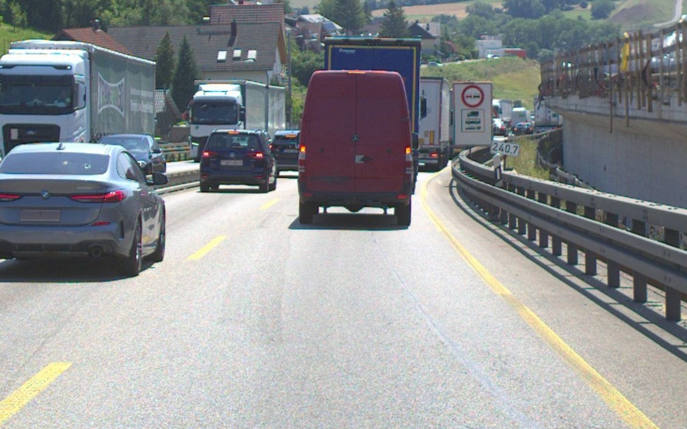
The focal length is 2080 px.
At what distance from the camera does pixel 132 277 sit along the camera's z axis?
22.0m

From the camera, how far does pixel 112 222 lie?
69.6 feet

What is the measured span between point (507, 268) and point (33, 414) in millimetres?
14023

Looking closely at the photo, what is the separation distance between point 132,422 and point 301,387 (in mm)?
1780

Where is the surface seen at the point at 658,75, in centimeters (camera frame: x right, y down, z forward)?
(817, -360, 5412)

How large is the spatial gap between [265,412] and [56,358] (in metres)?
3.15

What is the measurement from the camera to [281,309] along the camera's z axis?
60.8 ft

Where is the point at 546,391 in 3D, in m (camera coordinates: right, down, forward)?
(1.27, 1.09, 13.02)

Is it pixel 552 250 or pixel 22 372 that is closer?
pixel 22 372

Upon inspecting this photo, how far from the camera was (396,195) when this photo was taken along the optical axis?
114 feet

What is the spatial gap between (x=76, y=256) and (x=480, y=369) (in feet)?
26.8

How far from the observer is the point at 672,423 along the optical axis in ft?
37.9

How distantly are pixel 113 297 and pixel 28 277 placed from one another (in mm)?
2737

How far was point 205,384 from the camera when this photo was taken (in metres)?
12.9

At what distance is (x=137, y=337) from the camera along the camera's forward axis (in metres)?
15.8

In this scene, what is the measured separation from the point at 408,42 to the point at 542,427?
44154 millimetres

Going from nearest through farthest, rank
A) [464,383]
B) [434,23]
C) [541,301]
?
[464,383] → [541,301] → [434,23]

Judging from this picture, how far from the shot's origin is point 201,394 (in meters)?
12.6

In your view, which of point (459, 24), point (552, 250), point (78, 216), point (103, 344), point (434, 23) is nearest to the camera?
point (103, 344)

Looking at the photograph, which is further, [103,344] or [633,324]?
[633,324]

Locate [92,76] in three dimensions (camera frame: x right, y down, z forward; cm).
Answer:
(-752, -409, 6220)

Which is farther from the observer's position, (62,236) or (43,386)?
(62,236)

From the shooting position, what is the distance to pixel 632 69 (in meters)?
60.7
